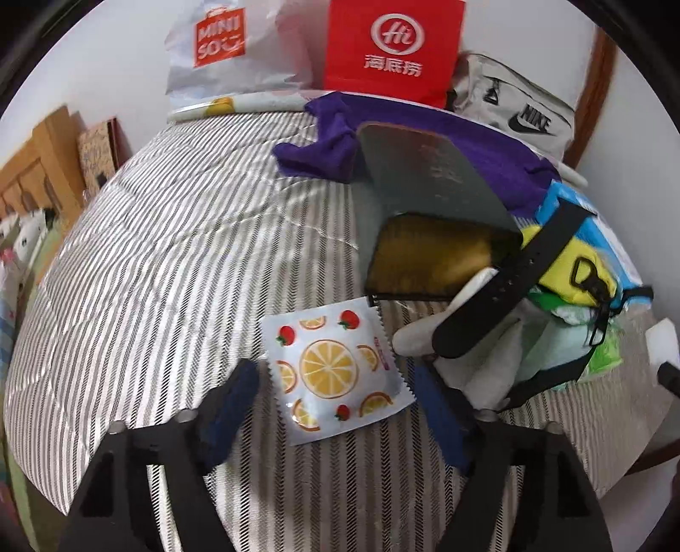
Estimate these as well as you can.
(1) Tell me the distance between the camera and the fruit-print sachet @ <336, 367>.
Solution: 4.8 inches
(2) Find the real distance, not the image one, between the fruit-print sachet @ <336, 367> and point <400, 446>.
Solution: 2.0 inches
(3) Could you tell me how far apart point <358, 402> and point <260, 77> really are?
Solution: 17.2 inches
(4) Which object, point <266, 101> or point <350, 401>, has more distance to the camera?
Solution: point <266, 101>
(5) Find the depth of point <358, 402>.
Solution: 4.5 inches
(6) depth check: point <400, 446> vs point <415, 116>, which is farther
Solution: point <415, 116>
